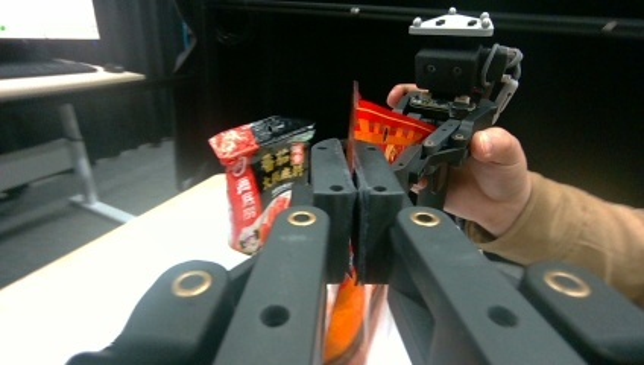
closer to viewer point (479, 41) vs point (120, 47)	point (479, 41)
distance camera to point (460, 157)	0.219 meters
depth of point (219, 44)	1.474 meters
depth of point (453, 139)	0.219 meters
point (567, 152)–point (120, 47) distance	2.474 meters
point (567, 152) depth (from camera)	0.942 meters
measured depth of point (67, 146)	1.606 meters
